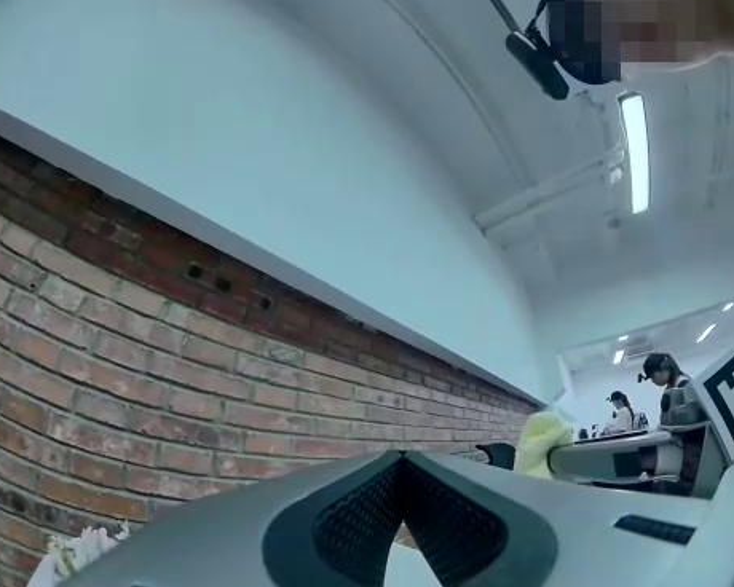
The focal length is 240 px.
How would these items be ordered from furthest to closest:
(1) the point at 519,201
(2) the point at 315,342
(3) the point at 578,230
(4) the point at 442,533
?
1. (3) the point at 578,230
2. (1) the point at 519,201
3. (2) the point at 315,342
4. (4) the point at 442,533

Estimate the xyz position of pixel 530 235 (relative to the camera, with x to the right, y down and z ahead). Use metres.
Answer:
(1.965, -0.785, 2.561)

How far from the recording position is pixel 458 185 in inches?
85.44

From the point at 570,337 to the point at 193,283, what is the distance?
12.559ft

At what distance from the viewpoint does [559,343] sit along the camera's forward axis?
2651 millimetres

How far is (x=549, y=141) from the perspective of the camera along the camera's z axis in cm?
177.0

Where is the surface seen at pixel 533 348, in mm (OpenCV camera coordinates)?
(1989, 623, 2417)

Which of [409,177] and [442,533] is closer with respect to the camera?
[442,533]

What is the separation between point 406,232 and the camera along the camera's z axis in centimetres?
106.6

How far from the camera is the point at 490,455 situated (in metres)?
0.859

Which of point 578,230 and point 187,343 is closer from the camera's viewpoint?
point 187,343

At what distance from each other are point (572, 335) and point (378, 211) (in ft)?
10.799

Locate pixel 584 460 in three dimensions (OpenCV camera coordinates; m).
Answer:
(0.160, 0.123, 0.109)

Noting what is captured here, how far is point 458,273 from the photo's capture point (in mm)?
1357

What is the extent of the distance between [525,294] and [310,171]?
3438 mm

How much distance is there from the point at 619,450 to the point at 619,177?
2685 millimetres

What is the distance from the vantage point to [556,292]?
2.955 m

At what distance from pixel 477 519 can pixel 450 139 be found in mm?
2473

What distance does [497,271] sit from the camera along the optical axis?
2.116 m

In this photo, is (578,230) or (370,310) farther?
(578,230)

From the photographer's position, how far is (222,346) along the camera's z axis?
549mm

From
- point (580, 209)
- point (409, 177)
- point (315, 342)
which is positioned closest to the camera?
point (315, 342)

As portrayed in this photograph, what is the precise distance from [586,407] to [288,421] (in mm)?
4746
